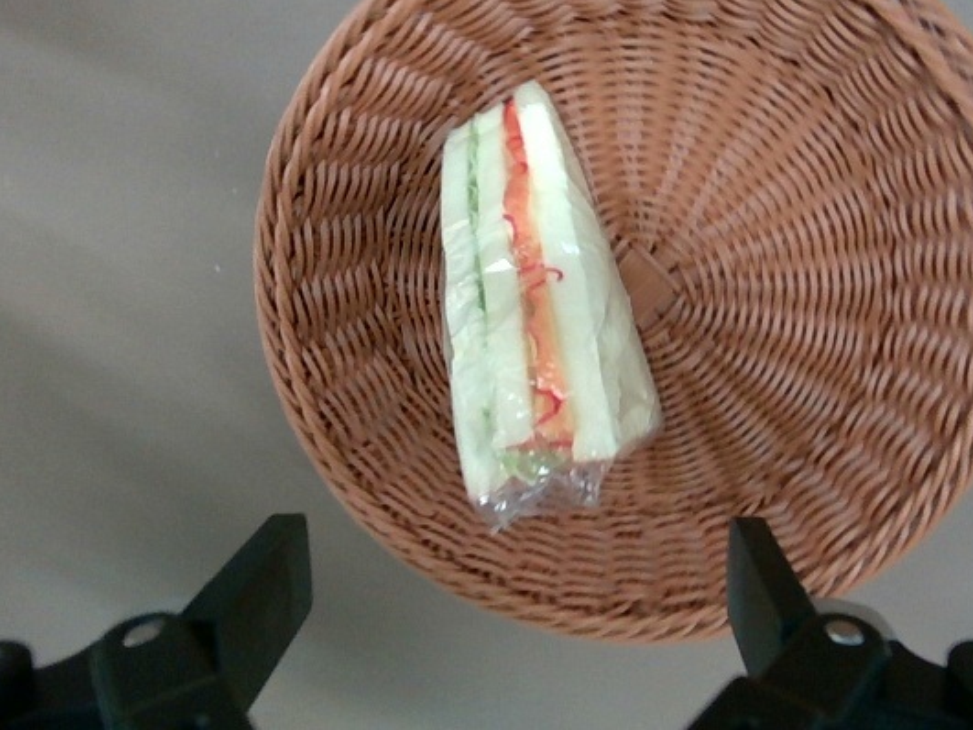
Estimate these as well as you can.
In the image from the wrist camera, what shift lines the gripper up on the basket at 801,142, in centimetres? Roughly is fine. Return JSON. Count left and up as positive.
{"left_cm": -10, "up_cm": 9}

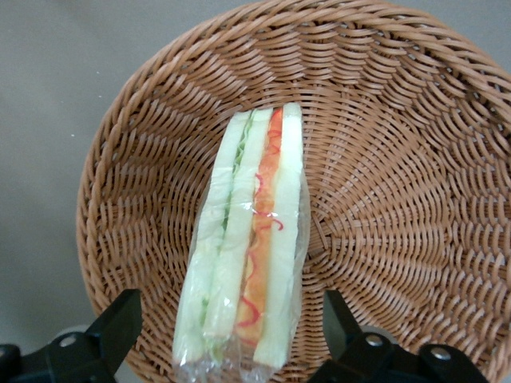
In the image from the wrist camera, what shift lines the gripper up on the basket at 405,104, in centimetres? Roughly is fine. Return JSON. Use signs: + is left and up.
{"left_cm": -11, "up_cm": 10}

